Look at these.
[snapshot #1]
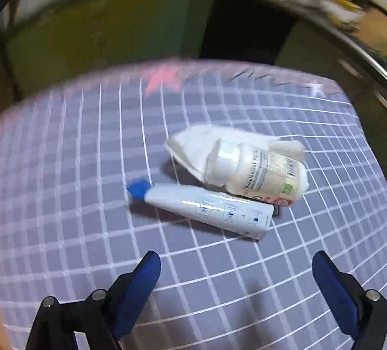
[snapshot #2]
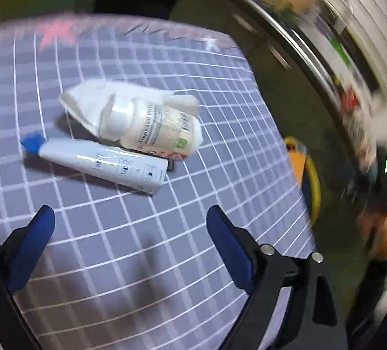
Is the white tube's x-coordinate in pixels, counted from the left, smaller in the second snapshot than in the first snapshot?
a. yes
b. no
a. yes
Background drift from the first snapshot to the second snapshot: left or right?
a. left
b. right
a. left
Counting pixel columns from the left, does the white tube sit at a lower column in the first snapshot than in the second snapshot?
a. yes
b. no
b. no
